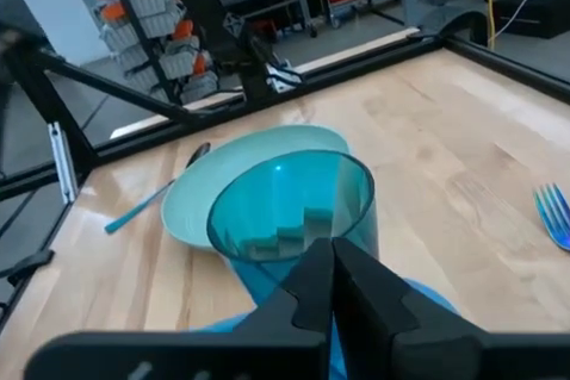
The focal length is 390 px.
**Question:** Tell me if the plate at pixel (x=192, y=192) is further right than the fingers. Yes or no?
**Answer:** no

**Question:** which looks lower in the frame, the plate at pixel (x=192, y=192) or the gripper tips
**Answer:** the gripper tips

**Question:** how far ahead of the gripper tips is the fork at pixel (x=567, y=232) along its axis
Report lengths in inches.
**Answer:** 7.3 inches

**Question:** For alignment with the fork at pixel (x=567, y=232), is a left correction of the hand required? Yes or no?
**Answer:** no

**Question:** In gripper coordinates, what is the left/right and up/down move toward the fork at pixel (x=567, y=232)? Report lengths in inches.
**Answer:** right: 8.5 inches, then down: 3.6 inches

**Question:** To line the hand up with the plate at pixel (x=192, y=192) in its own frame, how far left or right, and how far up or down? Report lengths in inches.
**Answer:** left: 5.5 inches, then down: 5.0 inches

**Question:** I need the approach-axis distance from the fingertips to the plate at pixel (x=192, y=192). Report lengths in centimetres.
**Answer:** 36.7 centimetres

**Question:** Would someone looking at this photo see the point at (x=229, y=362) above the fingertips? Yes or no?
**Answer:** no

